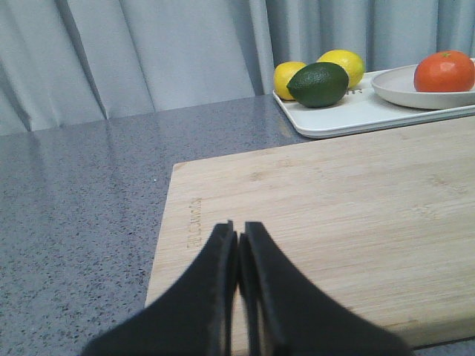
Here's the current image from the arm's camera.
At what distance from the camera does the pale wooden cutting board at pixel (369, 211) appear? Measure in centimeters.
25.0 centimeters.

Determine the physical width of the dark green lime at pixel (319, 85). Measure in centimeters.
8.5 centimeters.

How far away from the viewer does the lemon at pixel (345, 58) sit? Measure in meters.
0.587 meters.

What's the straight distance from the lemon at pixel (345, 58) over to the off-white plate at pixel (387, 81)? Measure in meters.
0.074 meters.

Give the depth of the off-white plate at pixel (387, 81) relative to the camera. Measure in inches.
22.7 inches.

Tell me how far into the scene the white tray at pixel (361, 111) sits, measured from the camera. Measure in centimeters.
50.2 centimeters.

